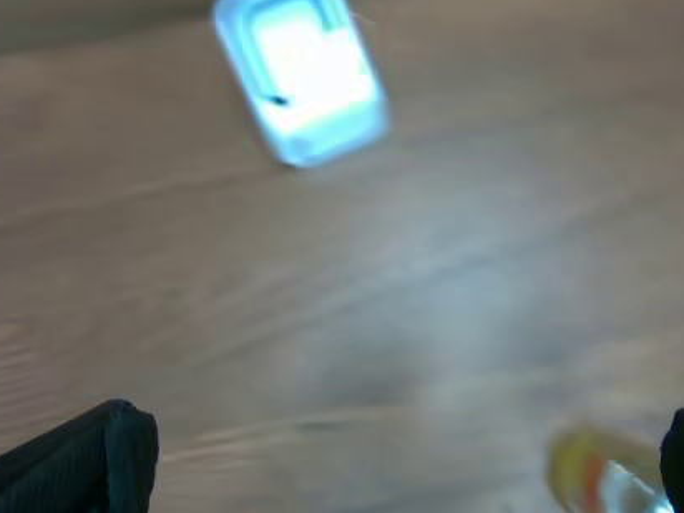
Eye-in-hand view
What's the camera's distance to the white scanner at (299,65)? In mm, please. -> around 412 mm
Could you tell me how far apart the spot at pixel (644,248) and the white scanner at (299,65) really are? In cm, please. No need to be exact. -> around 31 cm
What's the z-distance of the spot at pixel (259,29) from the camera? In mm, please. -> around 409 mm
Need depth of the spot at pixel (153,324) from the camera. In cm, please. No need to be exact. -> around 46 cm
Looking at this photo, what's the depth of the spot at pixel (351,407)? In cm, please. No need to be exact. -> around 43 cm
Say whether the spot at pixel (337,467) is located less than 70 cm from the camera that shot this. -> yes
